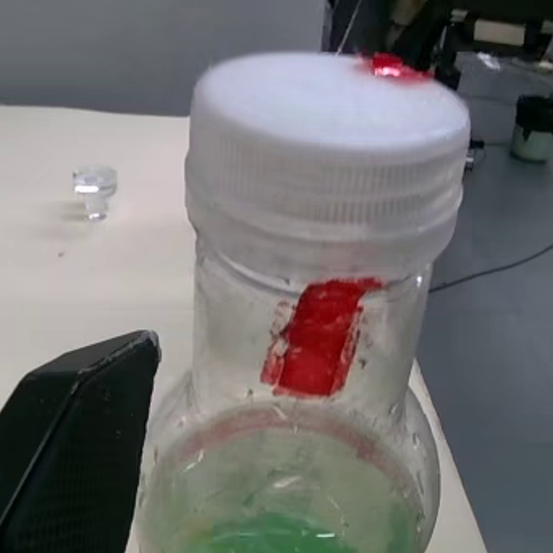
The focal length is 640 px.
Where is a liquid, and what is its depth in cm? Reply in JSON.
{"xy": [282, 531], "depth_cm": 11.2}
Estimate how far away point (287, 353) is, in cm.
9.1
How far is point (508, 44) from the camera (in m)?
0.23
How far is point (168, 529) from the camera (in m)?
0.12
